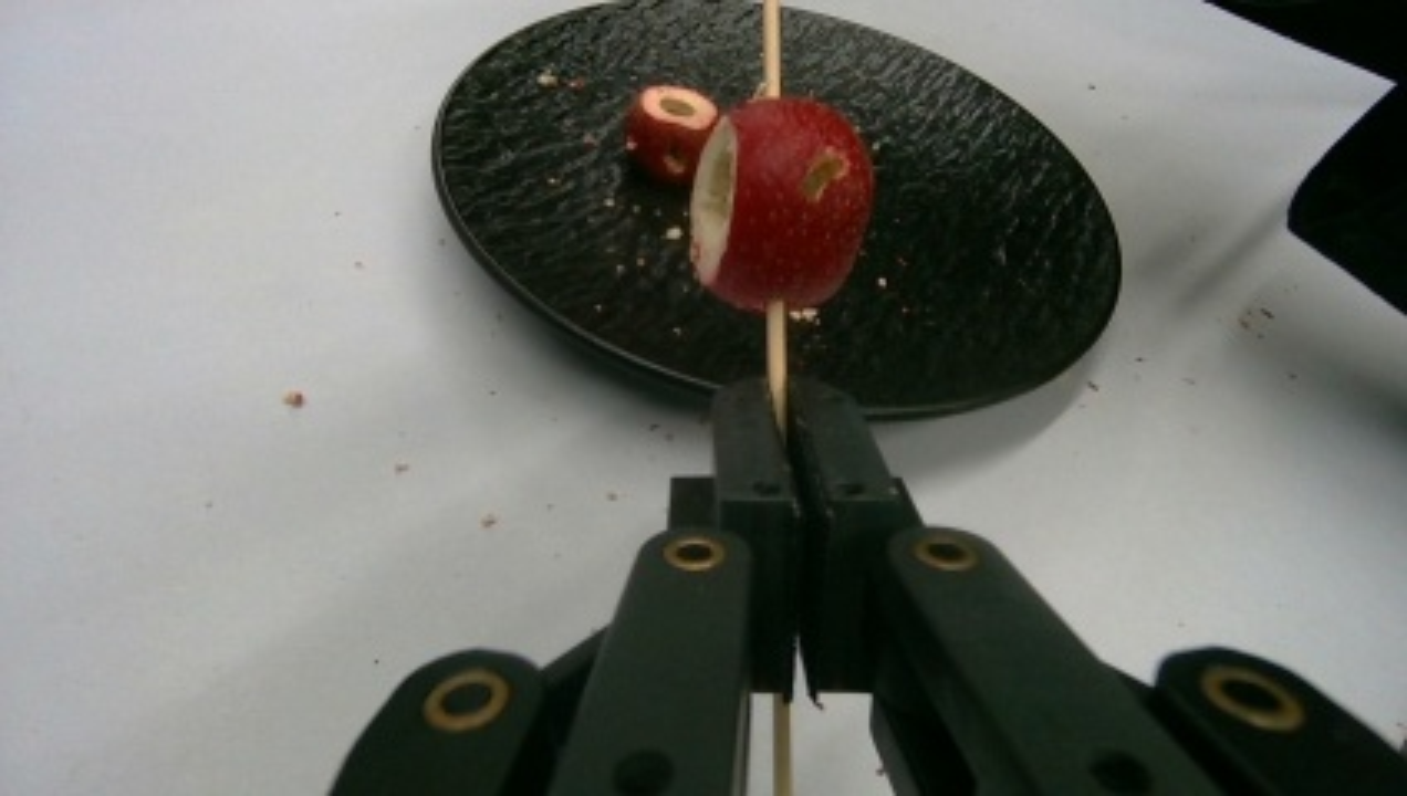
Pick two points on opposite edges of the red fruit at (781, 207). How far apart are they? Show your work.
Physical size ≈ 2.4 cm
Endpoints: (781, 97), (781, 300)
Apparent size = 300 - 97 = 203 px
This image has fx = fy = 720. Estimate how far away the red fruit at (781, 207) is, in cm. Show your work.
Depth = focal length * physical size / apparent size = 720 * 2.4 / 203 = 8.5 cm
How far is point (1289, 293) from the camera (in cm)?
25.5
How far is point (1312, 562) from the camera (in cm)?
17.9
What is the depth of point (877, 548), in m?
0.07
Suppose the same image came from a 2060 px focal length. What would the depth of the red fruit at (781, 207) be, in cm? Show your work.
Depth = focal length * physical size / apparent size = 2060 * 2.4 / 203 = 24.4 cm
